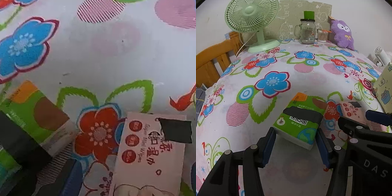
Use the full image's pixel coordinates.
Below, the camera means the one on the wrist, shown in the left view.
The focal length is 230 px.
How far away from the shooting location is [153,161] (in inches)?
4.87

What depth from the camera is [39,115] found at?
14.0cm

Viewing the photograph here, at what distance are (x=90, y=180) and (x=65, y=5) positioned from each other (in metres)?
0.204

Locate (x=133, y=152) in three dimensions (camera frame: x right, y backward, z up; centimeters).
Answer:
(2.0, -13.0, -3.2)

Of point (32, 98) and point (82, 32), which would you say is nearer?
point (32, 98)

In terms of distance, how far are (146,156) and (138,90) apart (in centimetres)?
5.5

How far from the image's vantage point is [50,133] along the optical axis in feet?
0.439

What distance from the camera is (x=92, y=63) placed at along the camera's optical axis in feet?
0.625

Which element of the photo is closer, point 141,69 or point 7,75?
point 141,69

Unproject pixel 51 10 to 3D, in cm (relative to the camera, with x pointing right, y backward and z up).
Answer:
(-5.9, -25.6, 10.5)

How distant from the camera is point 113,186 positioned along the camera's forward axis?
0.402ft

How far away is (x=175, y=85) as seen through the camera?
0.523 feet

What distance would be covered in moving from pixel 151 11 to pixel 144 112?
0.384 feet

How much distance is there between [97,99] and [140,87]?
0.108 ft

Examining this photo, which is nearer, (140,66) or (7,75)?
(140,66)

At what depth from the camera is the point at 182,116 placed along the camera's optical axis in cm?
13.8

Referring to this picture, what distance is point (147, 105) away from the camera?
156mm
